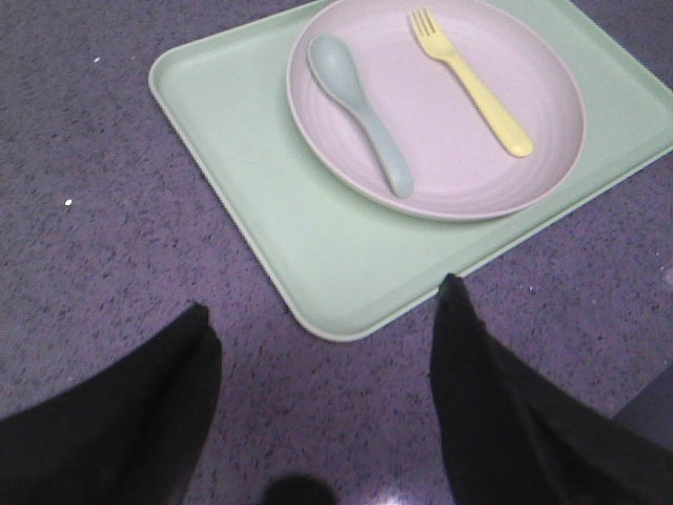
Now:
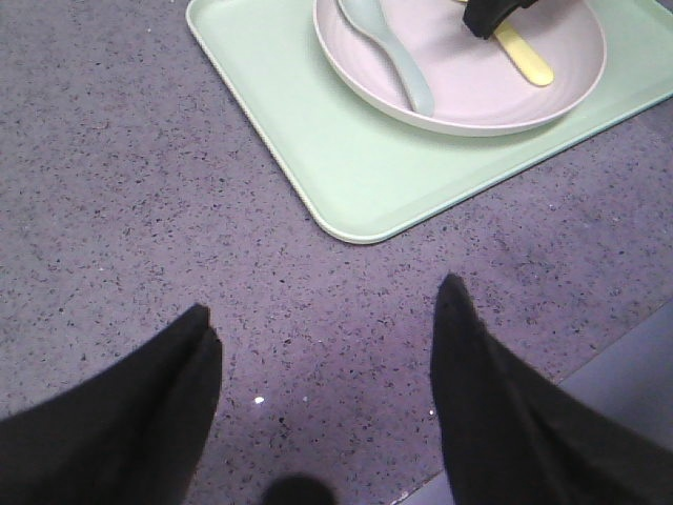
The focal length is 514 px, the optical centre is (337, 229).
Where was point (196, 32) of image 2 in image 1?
[159, 98]
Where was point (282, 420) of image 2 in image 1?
out of view
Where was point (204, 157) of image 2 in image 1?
[175, 244]
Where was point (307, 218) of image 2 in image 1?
[286, 311]
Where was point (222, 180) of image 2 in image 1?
[195, 270]
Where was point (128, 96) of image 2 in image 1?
[90, 174]
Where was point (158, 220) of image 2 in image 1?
[127, 321]
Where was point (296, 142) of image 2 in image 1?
[272, 224]
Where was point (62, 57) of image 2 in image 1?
[16, 128]
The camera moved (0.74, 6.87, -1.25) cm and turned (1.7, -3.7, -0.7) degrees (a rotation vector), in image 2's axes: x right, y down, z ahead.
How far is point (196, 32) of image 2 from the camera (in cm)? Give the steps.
Match in image 1: (159, 98)
Lens distortion: small
With the camera's turn undone = (159, 98) rotated by (-1.7, 3.7, 0.7) degrees = (198, 115)
Disparity in y = 115 - 32 = 83 px
Pixels from centre = 115 - 229 = -114 px
Depth = (focal length * move down - pixels from centre * move ahead) / disparity = (514 * 6.87 - (-114) * (-1.25)) / 83 = (3531.18 - 142.5) / 83 = 3388.68 / 83 = 40.8 cm
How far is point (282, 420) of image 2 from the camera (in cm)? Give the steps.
Match in image 1: out of view, so can't triangulate
Estimated depth ≈ 27.1 cm
